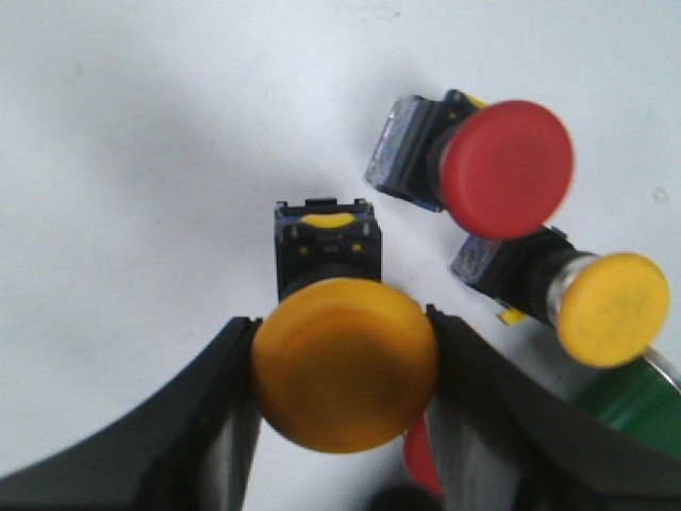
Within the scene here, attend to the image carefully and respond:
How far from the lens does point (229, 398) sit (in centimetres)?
9.3

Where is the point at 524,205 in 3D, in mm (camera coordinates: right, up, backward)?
(50, 7, -143)

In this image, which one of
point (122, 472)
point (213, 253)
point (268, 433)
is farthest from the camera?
point (268, 433)

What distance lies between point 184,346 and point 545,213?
0.470 feet

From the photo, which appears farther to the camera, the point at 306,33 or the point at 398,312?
the point at 306,33

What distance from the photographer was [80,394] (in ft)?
0.663

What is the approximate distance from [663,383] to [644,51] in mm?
140

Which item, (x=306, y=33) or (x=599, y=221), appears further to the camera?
(x=599, y=221)

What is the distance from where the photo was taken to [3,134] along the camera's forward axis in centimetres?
17.5

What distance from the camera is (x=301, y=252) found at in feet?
0.456

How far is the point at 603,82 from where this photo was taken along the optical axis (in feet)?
0.741

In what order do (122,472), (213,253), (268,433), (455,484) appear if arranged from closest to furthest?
(122,472)
(455,484)
(213,253)
(268,433)

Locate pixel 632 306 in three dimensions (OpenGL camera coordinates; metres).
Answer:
(0.089, -0.023, -0.161)

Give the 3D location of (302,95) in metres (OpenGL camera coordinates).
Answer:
(-0.014, 0.051, -0.196)

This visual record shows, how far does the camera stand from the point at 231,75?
0.188m

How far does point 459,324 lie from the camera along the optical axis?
0.117m

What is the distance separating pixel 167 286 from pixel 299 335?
0.113 metres

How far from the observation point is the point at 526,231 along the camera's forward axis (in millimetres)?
145

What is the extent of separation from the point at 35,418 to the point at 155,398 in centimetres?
15.2

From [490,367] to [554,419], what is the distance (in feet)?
0.064

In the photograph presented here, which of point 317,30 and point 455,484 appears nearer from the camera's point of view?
point 455,484

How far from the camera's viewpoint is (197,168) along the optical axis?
0.193 m

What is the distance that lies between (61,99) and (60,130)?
0.034 feet
